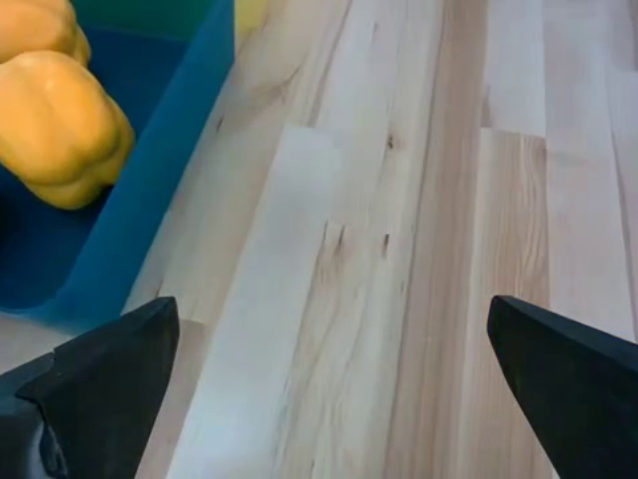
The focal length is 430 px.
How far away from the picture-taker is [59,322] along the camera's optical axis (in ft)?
0.609

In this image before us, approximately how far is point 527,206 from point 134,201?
229mm

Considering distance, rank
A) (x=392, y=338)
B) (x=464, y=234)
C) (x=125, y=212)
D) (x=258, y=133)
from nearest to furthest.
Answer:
(x=125, y=212) → (x=392, y=338) → (x=464, y=234) → (x=258, y=133)

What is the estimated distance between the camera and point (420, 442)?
20.7 centimetres

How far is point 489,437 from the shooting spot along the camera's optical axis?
0.688ft

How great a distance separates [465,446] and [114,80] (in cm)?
32.9

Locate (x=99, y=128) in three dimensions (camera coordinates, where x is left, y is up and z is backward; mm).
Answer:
(116, 59, -220)

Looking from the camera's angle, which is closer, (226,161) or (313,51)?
(226,161)

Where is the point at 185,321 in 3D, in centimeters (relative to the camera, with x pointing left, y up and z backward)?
(7.3, -4.5, -23.1)

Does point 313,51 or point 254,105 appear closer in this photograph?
point 254,105

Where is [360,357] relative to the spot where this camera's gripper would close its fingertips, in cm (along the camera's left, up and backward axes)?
(-1.8, -4.1, -11.5)

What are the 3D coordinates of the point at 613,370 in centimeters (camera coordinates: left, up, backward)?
(-4.8, -2.1, -7.2)

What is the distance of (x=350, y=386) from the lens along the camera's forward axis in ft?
0.715

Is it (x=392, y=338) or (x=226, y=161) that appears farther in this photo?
(x=226, y=161)

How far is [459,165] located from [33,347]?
274 mm

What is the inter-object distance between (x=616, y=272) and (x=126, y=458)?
270mm

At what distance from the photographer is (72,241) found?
0.815 ft

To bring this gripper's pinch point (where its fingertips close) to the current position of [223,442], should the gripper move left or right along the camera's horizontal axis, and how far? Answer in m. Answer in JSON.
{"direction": "left", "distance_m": 0.050}

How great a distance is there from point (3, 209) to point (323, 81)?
0.760ft

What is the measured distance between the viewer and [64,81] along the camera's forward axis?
216 mm

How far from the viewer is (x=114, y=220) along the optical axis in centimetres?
19.3

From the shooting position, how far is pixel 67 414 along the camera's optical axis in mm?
62

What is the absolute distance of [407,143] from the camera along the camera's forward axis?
0.294 m

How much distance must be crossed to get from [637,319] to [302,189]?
0.200 metres

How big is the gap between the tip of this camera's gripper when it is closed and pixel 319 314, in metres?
0.127

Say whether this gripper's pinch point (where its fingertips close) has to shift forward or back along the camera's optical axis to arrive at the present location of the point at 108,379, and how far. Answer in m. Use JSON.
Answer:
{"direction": "back", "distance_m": 0.037}

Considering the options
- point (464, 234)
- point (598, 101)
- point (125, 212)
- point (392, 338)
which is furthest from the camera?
point (598, 101)
